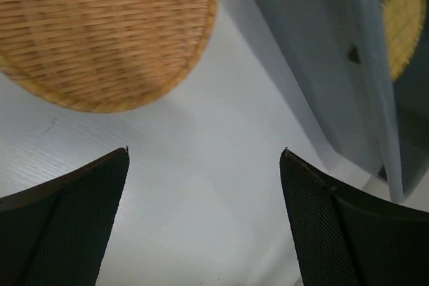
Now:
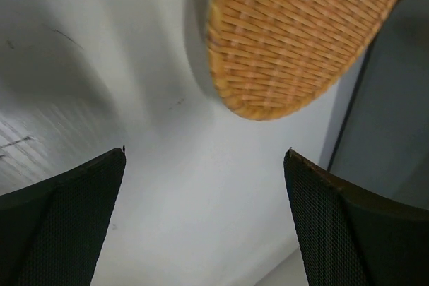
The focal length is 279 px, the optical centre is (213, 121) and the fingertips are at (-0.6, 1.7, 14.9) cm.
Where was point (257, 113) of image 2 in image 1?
[123, 104]
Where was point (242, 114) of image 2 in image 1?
[103, 110]
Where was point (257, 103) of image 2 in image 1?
[119, 96]
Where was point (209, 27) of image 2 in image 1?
out of view
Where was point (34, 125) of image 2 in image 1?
out of view
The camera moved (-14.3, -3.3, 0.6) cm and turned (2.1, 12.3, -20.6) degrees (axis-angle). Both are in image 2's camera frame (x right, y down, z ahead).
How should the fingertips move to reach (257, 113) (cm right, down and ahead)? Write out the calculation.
In image 1: (123, 104)
Lens distortion: small
With the camera's turn undone = (123, 104) rotated by (-2.1, -12.3, 20.6) degrees = (64, 68)
Shift in x = 64 − 257 = -193 px
Pixels from centre = 64 − 213 = -149 px
Depth = (focal length × move right − pixels from centre × move ahead) ÷ shift = (279 × (-14.3) − (-149) × 0.6) ÷ (-193) = (-3989.7 − (-89.4)) ÷ (-193) = -3900.3 ÷ (-193) = 20.2 cm
Right of the camera = (x − centre x) × depth ÷ focal length = (257 − 213) × 20.2 ÷ 279 = 3.2 cm
Down from the camera = (y − centre y) × depth ÷ focal length = (113 − 121) × 20.2 ÷ 279 = -0.6 cm
From the fingertips = (right, down, depth) − fingertips = (3.2, -0.6, 20.2) − (-0.6, 1.7, 14.9) = (3.8, -2.3, 5.3) cm
Between the fingers? no
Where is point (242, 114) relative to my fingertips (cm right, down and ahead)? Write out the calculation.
In image 1: (103, 110)
Lens distortion: small
With the camera's turn undone = (103, 110) rotated by (-2.1, -12.3, 20.6) degrees = (39, 66)
Shift in x = 39 − 242 = -203 px
Pixels from centre = 39 − 213 = -174 px
Depth = (focal length × move right − pixels from centre × move ahead) ÷ shift = (279 × (-14.3) − (-174) × 0.6) ÷ (-203) = (-3989.7 − (-104.4)) ÷ (-203) = -3885.3 ÷ (-203) = 19.1 cm
Right of the camera = (x − centre x) × depth ÷ focal length = (242 − 213) × 19.1 ÷ 279 = 2.0 cm
Down from the camera = (y − centre y) × depth ÷ focal length = (114 − 121) × 19.1 ÷ 279 = -0.5 cm
From the fingertips = (right, down, depth) − fingertips = (2.0, -0.5, 19.1) − (-0.6, 1.7, 14.9) = (2.6, -2.2, 4.2) cm
Between the fingers? no
